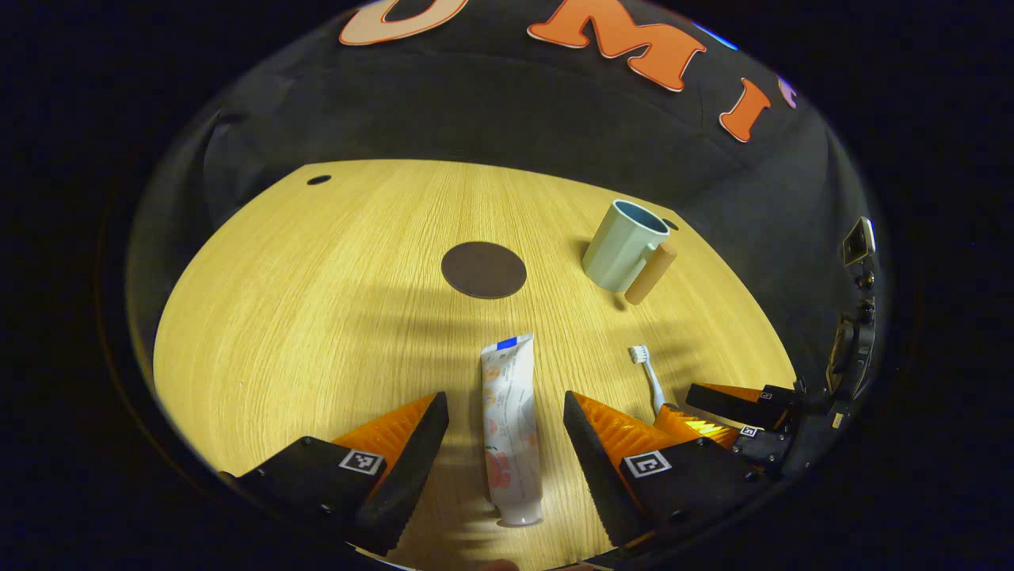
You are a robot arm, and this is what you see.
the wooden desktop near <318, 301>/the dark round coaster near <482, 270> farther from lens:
the dark round coaster
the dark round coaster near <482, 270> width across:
9.5 cm
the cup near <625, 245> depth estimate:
24.8 cm
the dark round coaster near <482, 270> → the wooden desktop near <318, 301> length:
18.0 cm
